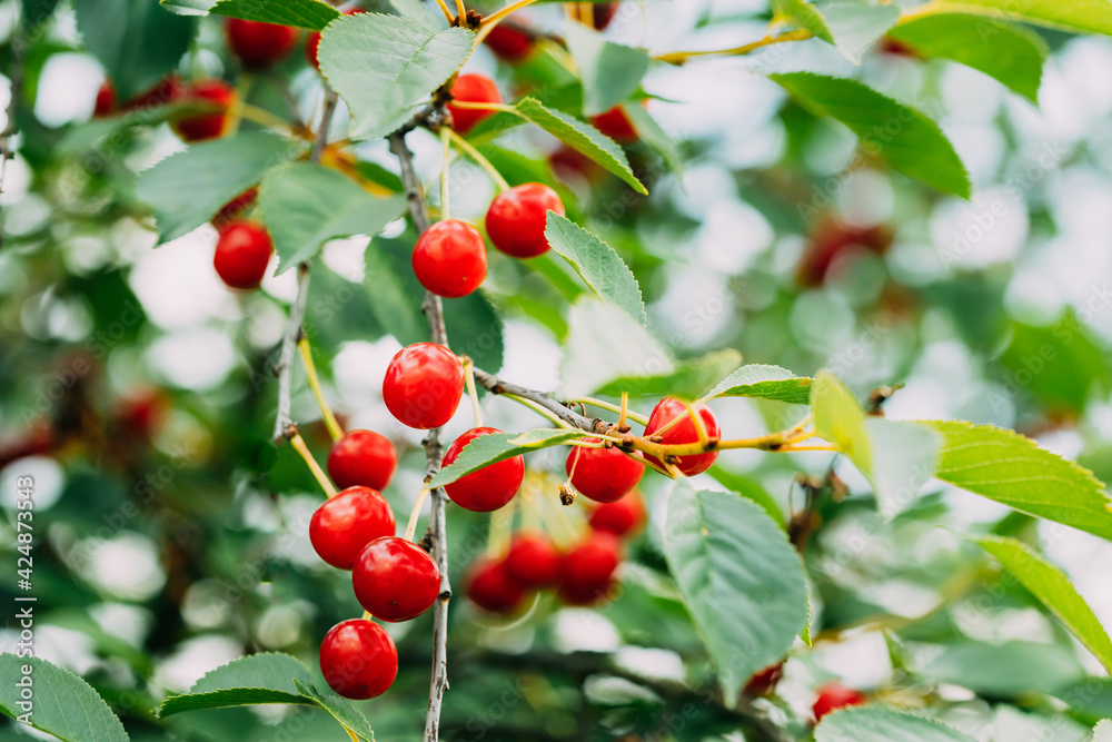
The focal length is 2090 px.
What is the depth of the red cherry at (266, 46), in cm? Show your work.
Edges: (224, 27), (298, 38)
Actual size ≈ 2.2 cm
Apparent size = sqrt((298 - 224)^2 + (38 - 27)^2) = 75 px
Distance = focal length * actual size / apparent size = 2090 * 2.2 / 75 = 61.3 cm
